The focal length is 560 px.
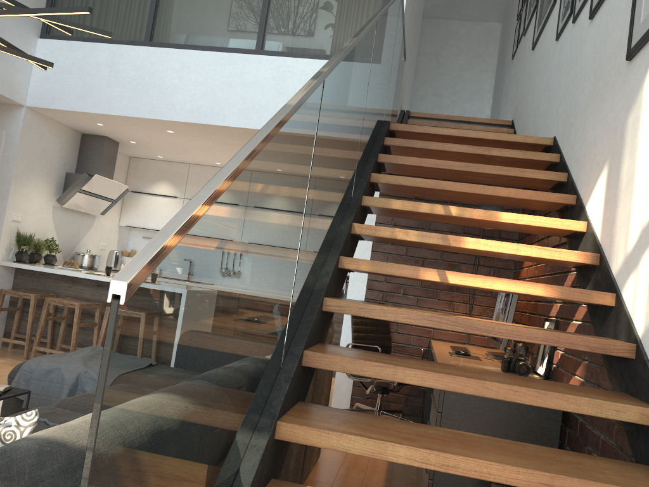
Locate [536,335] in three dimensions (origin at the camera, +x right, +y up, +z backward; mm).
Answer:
(743, -323, -1969)

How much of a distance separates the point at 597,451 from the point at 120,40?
5.32 m

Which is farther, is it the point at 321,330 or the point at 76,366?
the point at 76,366

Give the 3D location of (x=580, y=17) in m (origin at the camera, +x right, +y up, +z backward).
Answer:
(1.57, 1.39, -3.45)

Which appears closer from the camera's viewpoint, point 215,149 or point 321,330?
point 321,330

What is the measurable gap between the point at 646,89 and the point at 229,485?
2.05 meters

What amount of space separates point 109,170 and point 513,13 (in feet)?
18.3

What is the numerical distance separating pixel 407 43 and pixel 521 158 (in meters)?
2.83

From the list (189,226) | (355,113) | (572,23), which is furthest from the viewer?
(572,23)

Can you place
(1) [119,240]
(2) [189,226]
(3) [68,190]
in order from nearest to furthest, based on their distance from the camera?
(2) [189,226] < (3) [68,190] < (1) [119,240]

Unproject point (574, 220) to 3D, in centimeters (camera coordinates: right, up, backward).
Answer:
(120, 11, -270)

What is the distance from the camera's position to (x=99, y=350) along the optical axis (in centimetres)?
359

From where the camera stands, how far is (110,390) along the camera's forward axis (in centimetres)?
75

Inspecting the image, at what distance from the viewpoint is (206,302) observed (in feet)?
3.46

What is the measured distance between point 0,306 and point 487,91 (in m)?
7.36

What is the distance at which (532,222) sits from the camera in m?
2.74

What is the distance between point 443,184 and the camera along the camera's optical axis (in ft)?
10.1

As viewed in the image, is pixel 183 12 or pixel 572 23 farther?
pixel 183 12

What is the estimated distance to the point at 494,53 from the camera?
353 inches

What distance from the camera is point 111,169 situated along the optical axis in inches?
262

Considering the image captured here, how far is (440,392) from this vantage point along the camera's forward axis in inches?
103

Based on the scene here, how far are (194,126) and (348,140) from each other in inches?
131

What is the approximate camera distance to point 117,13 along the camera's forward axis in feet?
18.3
